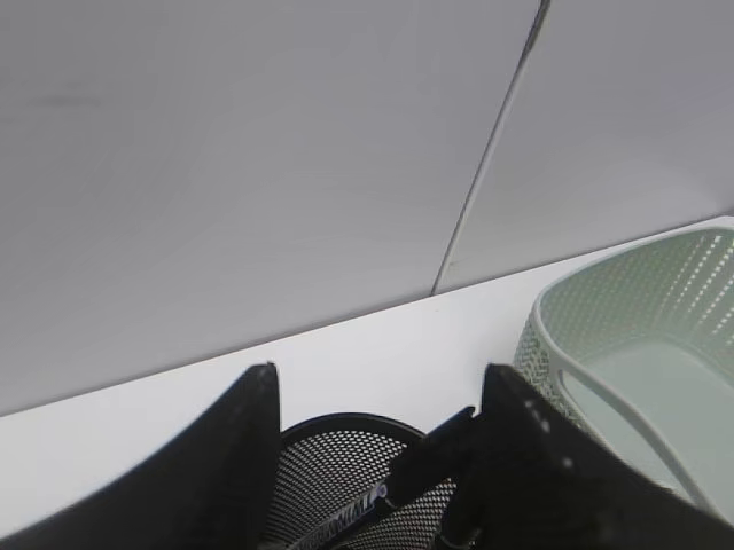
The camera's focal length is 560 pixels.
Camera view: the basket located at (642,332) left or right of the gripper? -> right
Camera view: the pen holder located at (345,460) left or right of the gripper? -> left
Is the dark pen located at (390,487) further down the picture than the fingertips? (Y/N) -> Y
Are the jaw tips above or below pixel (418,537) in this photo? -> above
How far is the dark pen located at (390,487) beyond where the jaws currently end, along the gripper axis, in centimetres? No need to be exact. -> approximately 5 centimetres
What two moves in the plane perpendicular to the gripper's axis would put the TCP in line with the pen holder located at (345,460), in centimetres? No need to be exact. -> 1 centimetre left and 6 centimetres down
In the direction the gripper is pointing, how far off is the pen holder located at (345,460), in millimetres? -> approximately 58 millimetres
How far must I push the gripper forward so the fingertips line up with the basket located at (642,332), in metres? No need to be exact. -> approximately 0.25 metres
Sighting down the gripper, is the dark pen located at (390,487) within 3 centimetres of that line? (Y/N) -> N
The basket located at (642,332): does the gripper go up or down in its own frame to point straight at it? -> down
